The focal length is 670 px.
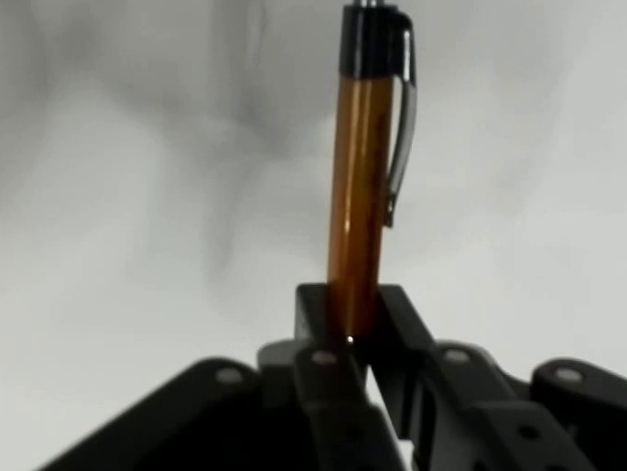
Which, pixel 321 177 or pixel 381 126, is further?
pixel 321 177

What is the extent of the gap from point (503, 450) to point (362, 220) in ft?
0.222

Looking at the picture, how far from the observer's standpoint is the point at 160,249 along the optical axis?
0.835 feet

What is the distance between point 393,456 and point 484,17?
0.168m

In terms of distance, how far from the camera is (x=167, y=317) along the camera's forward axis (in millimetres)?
272

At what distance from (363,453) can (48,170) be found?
0.592 feet

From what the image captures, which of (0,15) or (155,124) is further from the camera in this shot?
(155,124)

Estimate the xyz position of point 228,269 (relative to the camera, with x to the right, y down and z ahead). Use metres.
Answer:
(-0.034, 0.014, 0.263)

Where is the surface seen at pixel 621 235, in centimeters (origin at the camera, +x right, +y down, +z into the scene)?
(11.6, 0.1, 27.4)

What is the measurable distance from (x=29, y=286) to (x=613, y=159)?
22.4 centimetres

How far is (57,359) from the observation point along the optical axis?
279 mm

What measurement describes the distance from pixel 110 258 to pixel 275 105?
0.289 ft

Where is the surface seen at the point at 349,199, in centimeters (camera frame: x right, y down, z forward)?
(0.8, -0.8, 15.3)

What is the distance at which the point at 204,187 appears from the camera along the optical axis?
243 millimetres

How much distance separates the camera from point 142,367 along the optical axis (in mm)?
286

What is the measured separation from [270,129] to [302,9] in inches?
1.62

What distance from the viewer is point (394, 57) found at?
5.71 inches

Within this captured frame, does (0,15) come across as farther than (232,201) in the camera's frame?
No

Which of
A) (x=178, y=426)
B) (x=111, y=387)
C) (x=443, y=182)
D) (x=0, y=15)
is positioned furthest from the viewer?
(x=111, y=387)

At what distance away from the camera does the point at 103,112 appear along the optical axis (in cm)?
22.4

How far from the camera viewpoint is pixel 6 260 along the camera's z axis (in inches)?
9.84

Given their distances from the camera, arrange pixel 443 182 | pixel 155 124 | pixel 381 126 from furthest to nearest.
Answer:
pixel 443 182
pixel 155 124
pixel 381 126

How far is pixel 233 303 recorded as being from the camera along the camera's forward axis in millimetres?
272
